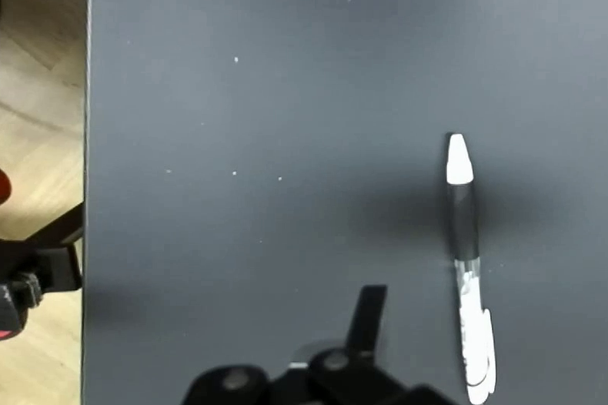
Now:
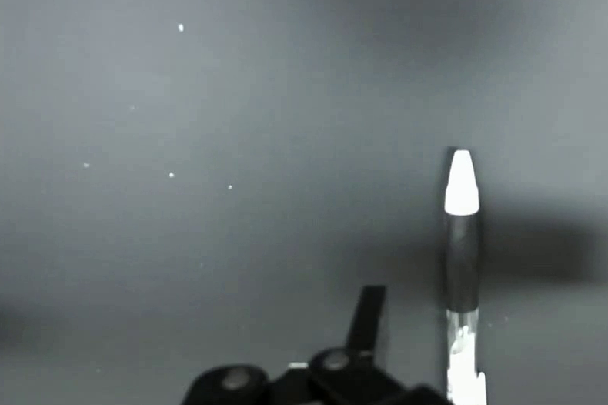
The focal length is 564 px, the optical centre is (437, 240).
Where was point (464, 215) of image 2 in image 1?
[462, 184]
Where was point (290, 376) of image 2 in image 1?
on the gripper
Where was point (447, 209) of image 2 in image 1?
[449, 180]
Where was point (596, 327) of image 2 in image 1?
[573, 265]
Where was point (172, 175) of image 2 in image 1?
[234, 173]
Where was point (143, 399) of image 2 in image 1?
[220, 354]
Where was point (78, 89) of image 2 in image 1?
[160, 112]
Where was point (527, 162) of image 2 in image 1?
[507, 138]
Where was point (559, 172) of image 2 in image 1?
[533, 144]
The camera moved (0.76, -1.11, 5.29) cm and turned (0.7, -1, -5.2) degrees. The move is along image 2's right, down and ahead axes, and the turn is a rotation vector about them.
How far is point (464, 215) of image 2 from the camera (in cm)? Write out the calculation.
Match in image 1: (462, 184)
Lens distortion: small
With the camera's turn undone = (462, 184) rotated by (-0.7, 1, 5.2) degrees = (476, 194)
Parallax in y = 194 - 215 = -21 px
Pixels from centre = 194 - 240 = -46 px
Depth = (focal length × move down - pixels from centre × move ahead) / parallax = (564 × (-1.11) - (-46) × 5.29) / (-21) = (-626.04 - (-243.34)) / (-21) = -382.7 / (-21) = 18.2 cm
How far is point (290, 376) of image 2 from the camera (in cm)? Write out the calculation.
Match in image 1: it moves with the camera, so can't triangulate
Estimated depth ≈ 11.9 cm
